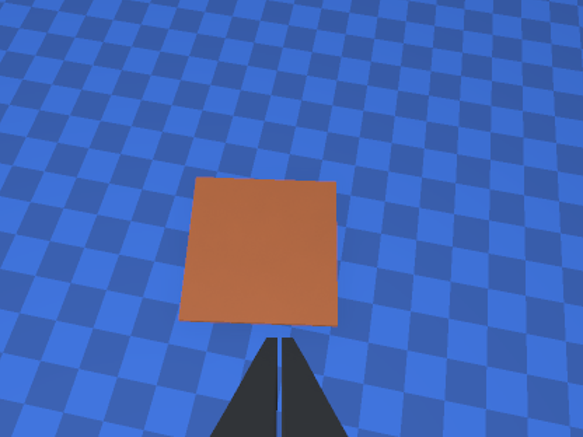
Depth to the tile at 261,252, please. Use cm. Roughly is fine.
23 cm.
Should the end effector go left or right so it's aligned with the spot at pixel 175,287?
It's left for the spot at pixel 175,287.
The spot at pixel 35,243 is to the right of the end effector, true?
No.
